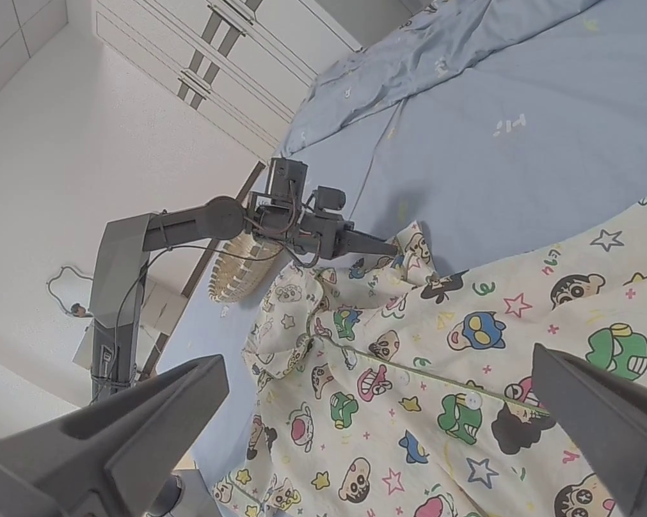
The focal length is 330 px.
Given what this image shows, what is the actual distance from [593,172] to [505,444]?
265 millimetres

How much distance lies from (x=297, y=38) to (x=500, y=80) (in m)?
1.23

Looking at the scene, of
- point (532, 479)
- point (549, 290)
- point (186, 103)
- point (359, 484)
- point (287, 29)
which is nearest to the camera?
point (532, 479)

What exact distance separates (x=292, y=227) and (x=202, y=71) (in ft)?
6.31

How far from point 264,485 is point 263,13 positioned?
1.64m

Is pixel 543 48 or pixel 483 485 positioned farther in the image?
pixel 543 48

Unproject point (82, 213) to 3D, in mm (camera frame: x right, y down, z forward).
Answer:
(-2304, -335, 2817)

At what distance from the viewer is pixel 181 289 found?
3.35m

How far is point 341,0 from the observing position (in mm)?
1172

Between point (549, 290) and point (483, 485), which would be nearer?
point (483, 485)

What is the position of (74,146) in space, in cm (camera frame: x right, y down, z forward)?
(-224.0, -87.4, 249.7)

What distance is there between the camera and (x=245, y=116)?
83.55 inches

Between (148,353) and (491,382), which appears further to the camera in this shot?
(148,353)

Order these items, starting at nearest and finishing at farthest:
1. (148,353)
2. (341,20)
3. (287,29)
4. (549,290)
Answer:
(549,290), (341,20), (287,29), (148,353)

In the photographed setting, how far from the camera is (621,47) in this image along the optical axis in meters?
0.26

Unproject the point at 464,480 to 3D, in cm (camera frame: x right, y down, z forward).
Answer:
(10.3, 18.1, 22.8)

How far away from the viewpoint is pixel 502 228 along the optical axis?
32.8cm

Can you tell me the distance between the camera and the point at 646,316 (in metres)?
0.17

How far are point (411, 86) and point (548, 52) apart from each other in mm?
336

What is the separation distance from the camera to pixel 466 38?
522 mm

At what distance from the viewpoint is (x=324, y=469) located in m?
0.37

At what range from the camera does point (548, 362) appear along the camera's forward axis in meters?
0.08

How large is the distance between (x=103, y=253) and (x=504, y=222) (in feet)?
1.91
